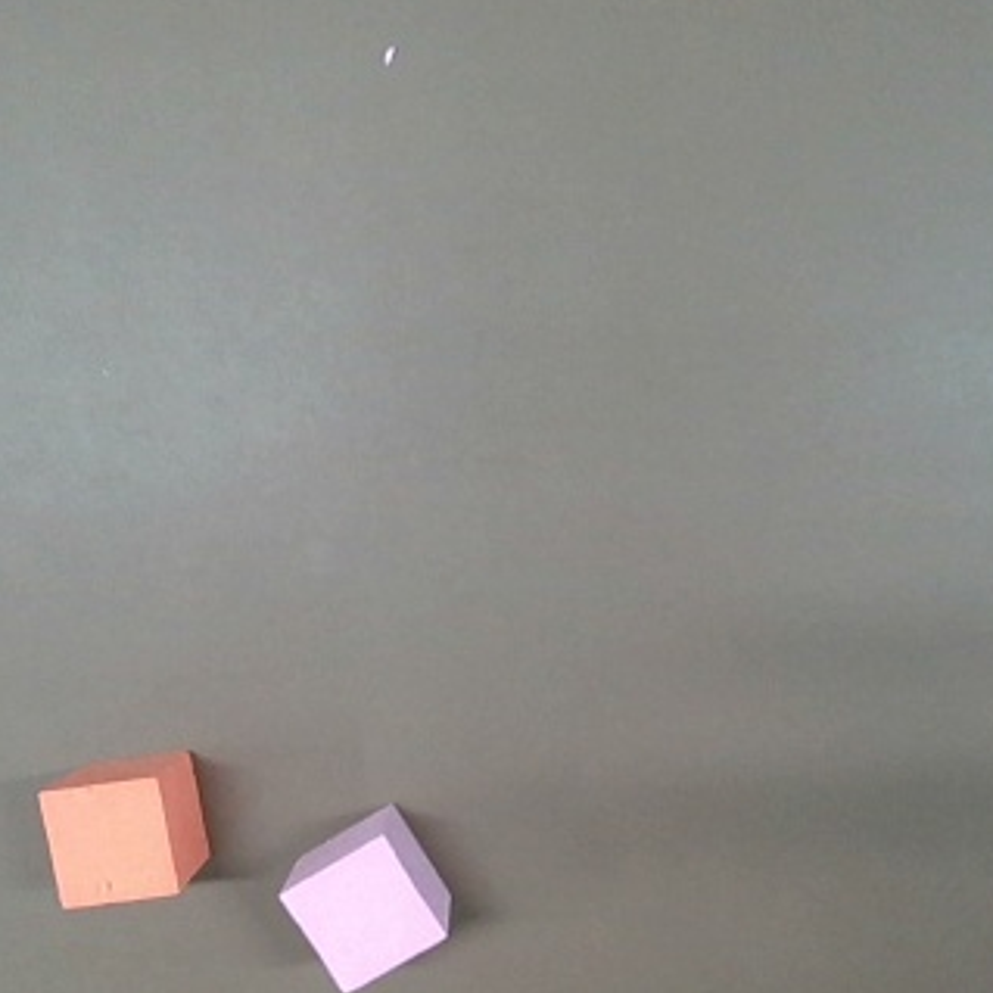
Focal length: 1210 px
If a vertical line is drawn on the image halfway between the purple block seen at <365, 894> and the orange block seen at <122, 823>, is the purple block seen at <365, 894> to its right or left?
Right.
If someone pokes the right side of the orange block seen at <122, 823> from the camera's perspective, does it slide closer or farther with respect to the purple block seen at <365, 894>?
Farther.
